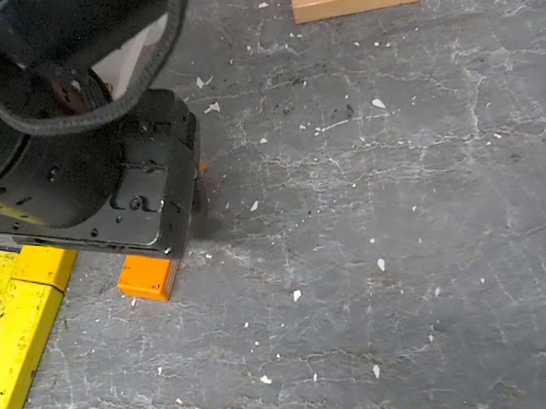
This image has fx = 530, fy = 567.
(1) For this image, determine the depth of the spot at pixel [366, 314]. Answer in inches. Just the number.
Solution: 11.2
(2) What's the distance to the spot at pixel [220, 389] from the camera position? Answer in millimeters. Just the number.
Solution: 281
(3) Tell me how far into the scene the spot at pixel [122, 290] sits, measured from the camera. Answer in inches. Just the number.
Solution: 12.2
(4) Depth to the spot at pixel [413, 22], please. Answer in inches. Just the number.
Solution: 14.7
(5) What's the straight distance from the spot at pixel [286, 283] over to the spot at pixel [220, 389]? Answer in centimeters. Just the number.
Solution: 6.6
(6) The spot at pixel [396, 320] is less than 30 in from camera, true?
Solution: Yes
